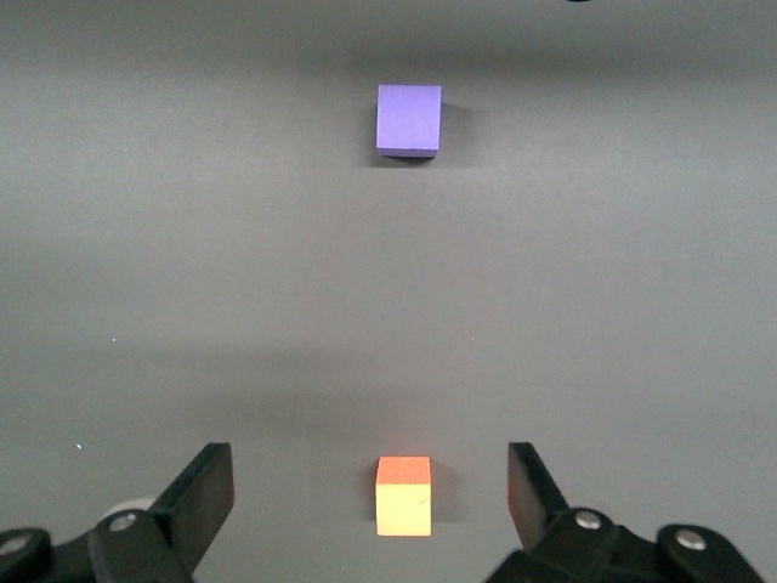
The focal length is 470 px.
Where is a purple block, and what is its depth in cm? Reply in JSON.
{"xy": [409, 119], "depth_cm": 45.4}
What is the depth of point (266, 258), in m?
0.539
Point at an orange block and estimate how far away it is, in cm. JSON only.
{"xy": [403, 496], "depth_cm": 50.9}
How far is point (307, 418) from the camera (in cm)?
56.7
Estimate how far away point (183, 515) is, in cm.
11.8
